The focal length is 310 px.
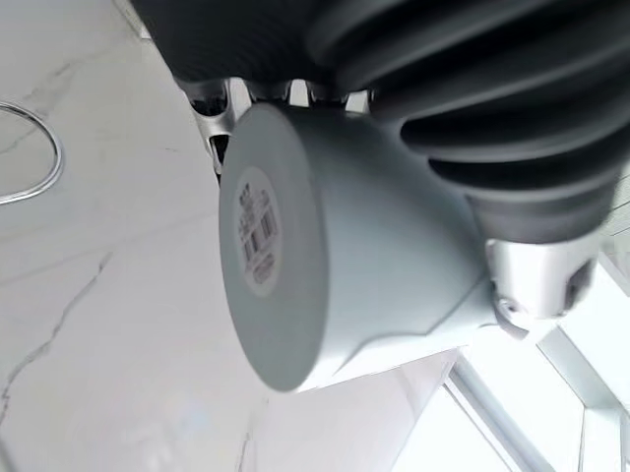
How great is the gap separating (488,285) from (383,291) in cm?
3.5

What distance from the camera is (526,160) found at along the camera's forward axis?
0.051 meters

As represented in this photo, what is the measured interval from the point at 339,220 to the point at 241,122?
0.050 m

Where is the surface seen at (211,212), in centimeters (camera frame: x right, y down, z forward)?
(-21.4, -8.1, 60.4)

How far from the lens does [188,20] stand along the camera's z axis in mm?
61

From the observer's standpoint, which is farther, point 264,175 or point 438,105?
point 264,175

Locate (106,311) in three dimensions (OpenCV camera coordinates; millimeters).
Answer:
(-319, 86, 463)

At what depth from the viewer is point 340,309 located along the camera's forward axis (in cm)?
7.0

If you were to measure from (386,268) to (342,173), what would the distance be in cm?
2.5

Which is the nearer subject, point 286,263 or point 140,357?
point 286,263

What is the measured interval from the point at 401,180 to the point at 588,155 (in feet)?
0.121

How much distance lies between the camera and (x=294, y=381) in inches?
3.16

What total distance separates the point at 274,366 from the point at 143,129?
2.232ft

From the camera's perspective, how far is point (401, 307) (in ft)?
0.245

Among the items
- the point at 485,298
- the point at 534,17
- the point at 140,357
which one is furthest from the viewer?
the point at 140,357

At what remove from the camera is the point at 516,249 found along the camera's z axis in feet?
0.217

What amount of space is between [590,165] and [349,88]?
0.043m

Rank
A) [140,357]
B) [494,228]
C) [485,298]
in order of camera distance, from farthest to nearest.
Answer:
[140,357]
[485,298]
[494,228]

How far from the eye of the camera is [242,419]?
1.657 feet

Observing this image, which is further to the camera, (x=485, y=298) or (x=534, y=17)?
(x=485, y=298)

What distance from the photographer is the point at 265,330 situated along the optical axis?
93mm

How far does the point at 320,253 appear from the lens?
70 mm

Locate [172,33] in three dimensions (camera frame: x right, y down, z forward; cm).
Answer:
(-3.1, -4.6, 6.5)
